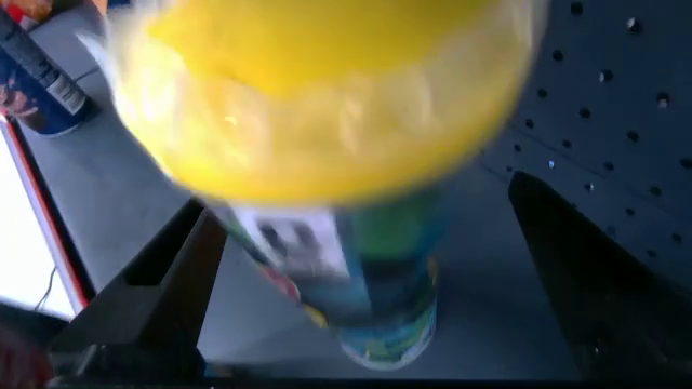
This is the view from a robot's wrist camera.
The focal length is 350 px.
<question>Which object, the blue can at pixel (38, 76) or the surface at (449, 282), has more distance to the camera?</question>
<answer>blue can at pixel (38, 76)</answer>
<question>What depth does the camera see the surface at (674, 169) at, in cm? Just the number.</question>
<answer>19</answer>
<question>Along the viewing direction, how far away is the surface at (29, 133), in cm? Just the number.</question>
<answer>39</answer>
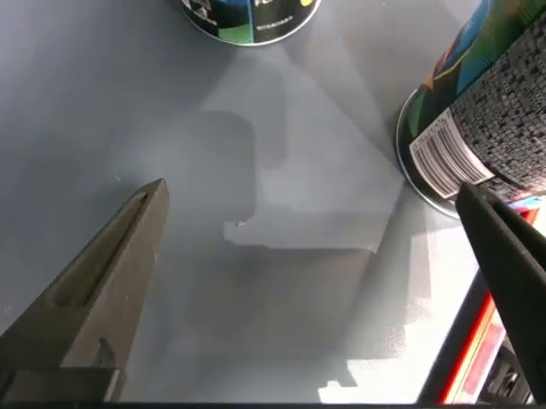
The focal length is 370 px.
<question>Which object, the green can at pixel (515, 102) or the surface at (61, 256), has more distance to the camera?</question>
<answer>surface at (61, 256)</answer>
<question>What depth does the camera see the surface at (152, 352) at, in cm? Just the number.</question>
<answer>14</answer>
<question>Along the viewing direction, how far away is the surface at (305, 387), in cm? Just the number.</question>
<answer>14</answer>
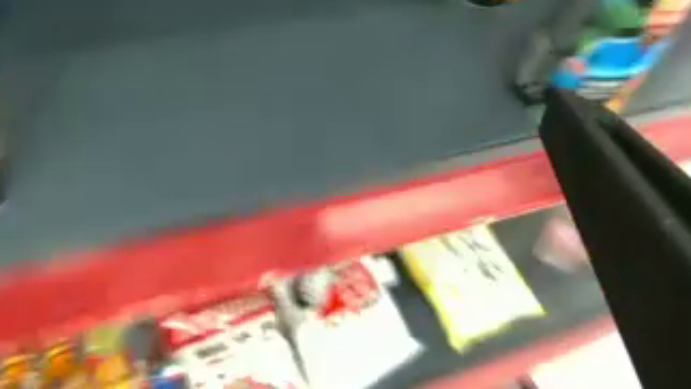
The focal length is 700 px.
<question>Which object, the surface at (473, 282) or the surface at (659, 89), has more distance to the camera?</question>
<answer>surface at (473, 282)</answer>
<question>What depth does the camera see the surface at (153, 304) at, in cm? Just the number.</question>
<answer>35</answer>
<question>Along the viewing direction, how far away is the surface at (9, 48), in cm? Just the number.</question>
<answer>39</answer>
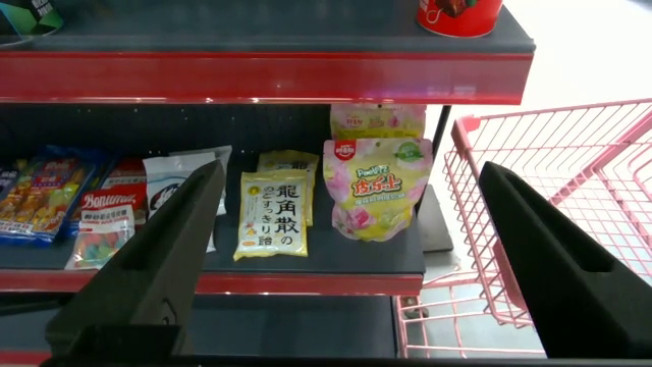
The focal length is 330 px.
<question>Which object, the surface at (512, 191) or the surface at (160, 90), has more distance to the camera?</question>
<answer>surface at (160, 90)</answer>
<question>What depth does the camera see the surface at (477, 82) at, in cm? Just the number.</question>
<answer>29</answer>
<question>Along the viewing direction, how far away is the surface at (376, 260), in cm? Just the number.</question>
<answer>62</answer>
